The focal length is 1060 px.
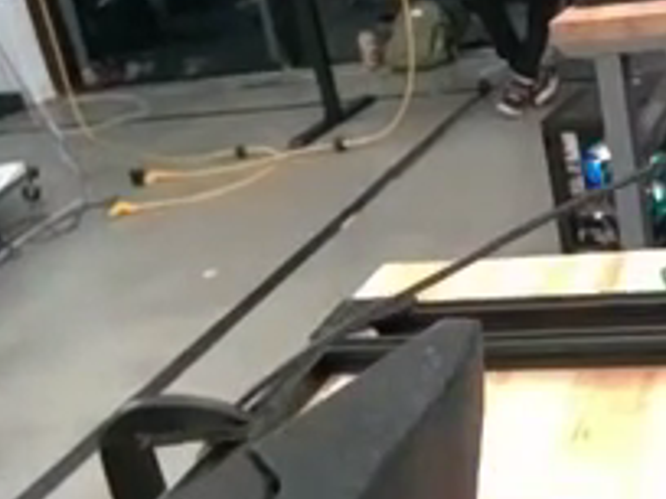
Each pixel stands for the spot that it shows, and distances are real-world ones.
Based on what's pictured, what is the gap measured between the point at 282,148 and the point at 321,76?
478 mm

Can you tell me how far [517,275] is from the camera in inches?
33.79

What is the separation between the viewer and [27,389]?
3.265 m

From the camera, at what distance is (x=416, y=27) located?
548.9cm

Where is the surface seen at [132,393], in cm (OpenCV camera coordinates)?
(-51.0, 37.9, 307.6)

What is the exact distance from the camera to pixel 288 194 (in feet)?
14.691

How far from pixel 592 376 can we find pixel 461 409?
0.624 metres

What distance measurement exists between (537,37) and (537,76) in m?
0.189

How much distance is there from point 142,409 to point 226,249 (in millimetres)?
3321

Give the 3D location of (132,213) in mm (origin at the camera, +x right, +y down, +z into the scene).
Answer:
(-797, -157, 4742)

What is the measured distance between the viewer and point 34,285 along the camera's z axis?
415.5 centimetres

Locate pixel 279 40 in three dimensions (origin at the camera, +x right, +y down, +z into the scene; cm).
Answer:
(-27.0, -113.1, 590.3)

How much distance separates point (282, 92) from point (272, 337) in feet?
9.758

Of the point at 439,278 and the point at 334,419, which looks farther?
the point at 439,278

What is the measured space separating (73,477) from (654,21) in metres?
1.718

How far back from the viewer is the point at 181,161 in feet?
17.282

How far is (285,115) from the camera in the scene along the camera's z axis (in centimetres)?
565.1

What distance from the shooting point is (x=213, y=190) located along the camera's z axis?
478.4 centimetres

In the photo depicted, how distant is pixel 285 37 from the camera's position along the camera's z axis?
589.0 centimetres
